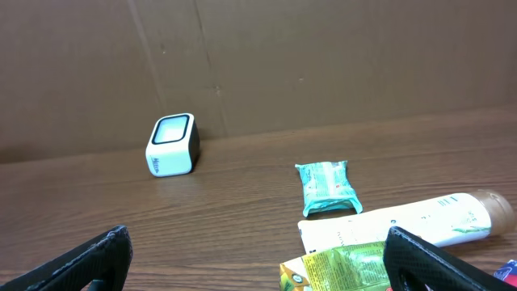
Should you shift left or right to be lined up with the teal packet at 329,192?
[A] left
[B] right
[B]
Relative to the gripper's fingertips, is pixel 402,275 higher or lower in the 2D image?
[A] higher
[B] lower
[B]
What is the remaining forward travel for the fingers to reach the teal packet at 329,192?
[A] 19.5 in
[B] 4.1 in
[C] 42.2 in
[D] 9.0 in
[D]
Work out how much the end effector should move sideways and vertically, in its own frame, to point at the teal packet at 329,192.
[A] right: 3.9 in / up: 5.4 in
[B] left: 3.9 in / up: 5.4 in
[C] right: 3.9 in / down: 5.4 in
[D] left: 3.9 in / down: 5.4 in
[C]
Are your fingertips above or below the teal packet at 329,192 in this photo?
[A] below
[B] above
[A]
